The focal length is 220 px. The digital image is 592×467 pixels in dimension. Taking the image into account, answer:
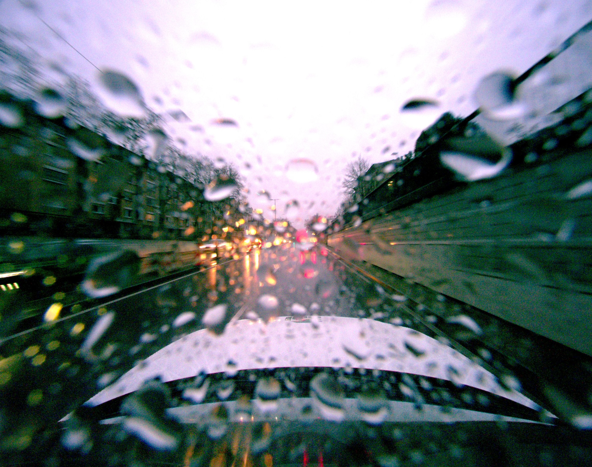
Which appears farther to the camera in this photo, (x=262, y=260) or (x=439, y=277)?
(x=262, y=260)

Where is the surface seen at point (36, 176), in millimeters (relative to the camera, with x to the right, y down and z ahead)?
(-27425, -5743, 23082)

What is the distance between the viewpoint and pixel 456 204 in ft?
13.7

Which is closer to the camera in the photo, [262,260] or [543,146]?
[543,146]

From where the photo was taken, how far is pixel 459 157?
4.28 m

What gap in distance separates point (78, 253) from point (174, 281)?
2.92m

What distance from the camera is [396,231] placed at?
692cm

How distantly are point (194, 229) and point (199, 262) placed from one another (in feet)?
5.02

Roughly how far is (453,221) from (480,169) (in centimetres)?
117

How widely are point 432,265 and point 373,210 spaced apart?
4.08 metres

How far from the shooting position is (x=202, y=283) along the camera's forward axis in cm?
1027

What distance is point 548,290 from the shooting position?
2.61 metres

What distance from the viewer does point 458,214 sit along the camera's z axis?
4.11 meters

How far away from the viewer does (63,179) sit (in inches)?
1010

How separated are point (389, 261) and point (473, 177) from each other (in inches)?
170

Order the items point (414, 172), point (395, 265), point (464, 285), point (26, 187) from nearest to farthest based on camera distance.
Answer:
point (464, 285), point (414, 172), point (395, 265), point (26, 187)

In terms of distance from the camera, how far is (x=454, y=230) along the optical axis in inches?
168

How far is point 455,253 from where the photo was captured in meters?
4.25

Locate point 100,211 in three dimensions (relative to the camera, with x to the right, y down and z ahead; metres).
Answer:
(-27.35, -2.77, 30.33)

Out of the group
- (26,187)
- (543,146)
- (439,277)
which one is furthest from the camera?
(26,187)

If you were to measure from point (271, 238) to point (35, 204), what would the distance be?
84.8ft

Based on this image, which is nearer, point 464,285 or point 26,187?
point 464,285

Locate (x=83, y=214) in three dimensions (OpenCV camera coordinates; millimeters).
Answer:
(-27043, -2161, 27669)
